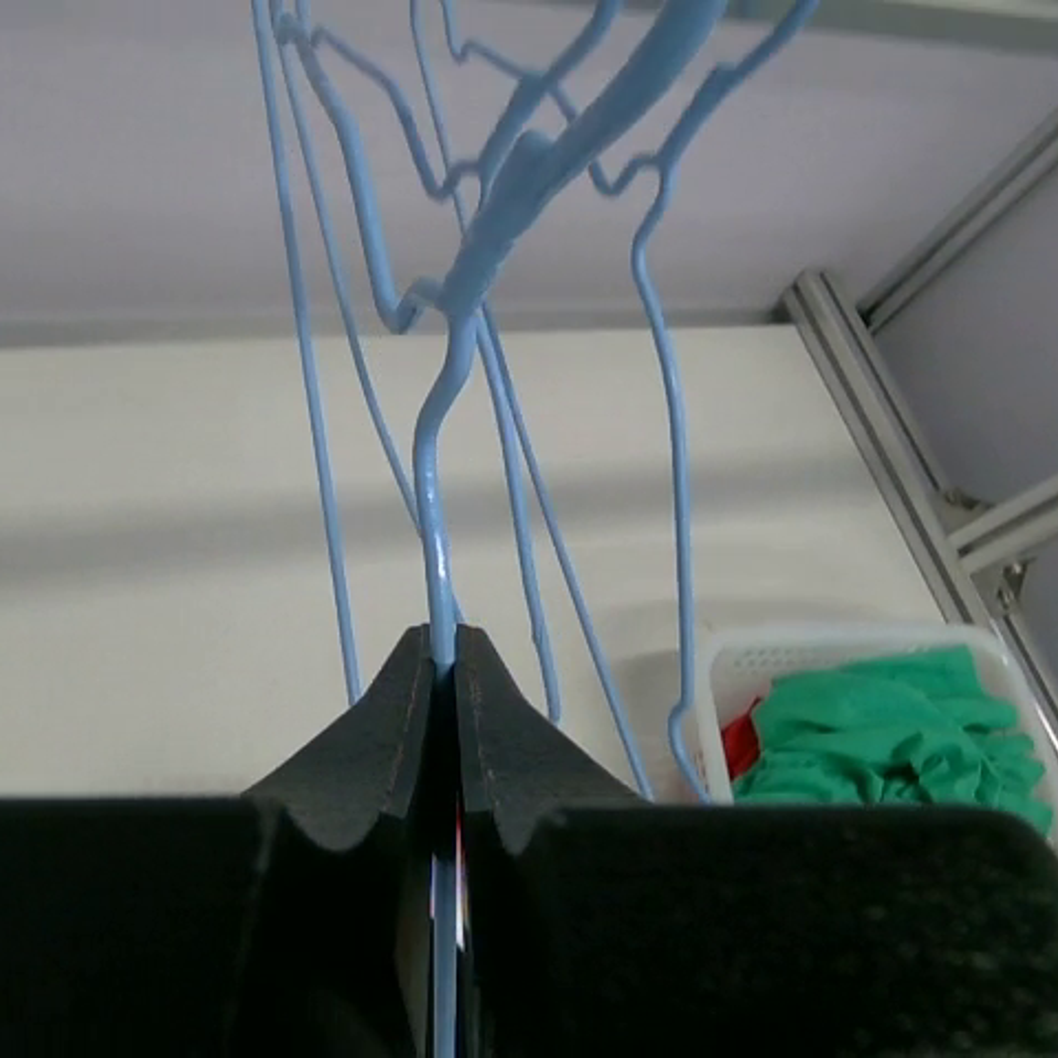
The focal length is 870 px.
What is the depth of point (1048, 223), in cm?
74.9
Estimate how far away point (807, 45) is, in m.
0.594
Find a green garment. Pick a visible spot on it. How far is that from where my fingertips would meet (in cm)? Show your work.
Where the fingertips would meet: at (447, 642), depth ≈ 14.9 cm
Green garment: at (904, 728), depth ≈ 53.7 cm
Forward = object depth - fingertip depth = 53.7 - 14.9 = 38.8 cm
Right of the fingertips ≈ 28.2 cm
Down from the fingertips ≈ 9.9 cm
Straight-line distance = √(forward² + right² + down²) = √(38.8² + 28.2² + 9.9²) = 49.0 cm
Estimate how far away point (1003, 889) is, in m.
0.032
